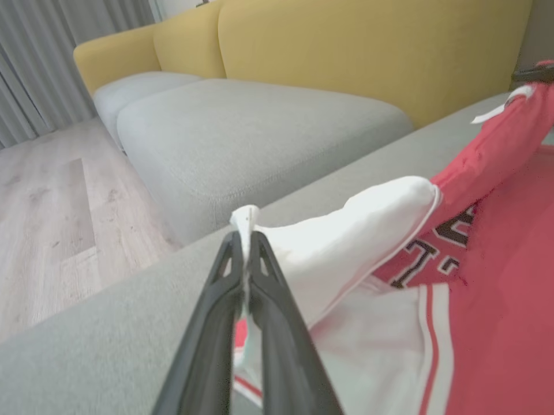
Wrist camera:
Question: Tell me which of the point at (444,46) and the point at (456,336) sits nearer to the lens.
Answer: the point at (456,336)

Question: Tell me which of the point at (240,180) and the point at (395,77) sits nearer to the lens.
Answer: the point at (240,180)

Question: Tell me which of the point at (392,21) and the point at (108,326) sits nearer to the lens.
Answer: the point at (108,326)

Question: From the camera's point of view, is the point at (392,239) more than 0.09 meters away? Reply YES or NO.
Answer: YES

